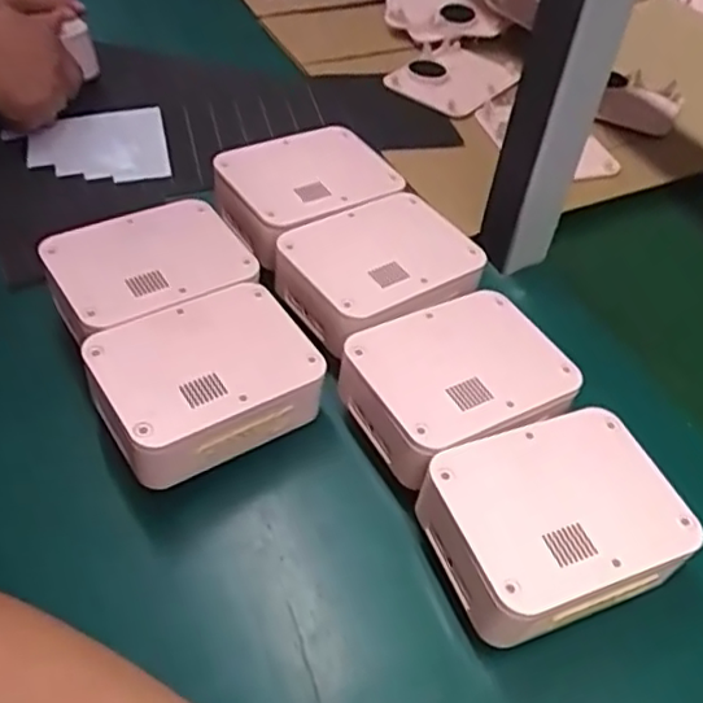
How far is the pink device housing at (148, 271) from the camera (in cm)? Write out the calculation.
Opposite edges: (53, 300), (236, 235)
Actual span ≈ 14.0 cm
Apparent span = √((236 − 53)² + (300 − 235)²) = 194 px
Focal length ≈ 740 px
Depth = focal length × actual span ÷ apparent span = 740 × 14.0 ÷ 194 = 53.4 cm
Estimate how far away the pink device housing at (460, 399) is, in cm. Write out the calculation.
Opposite edges: (360, 426), (540, 329)
Actual span ≈ 12.9 cm
Apparent span = √((540 − 360)² + (426 − 329)²) = 204 px
Depth = focal length × actual span ÷ apparent span = 740 × 12.9 ÷ 204 = 46.8 cm
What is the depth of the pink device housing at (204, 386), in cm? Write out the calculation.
Opposite edges: (104, 424), (303, 332)
Actual span ≈ 14.1 cm
Apparent span = √((303 − 104)² + (424 − 332)²) = 219 px
Depth = focal length × actual span ÷ apparent span = 740 × 14.1 ÷ 219 = 47.6 cm
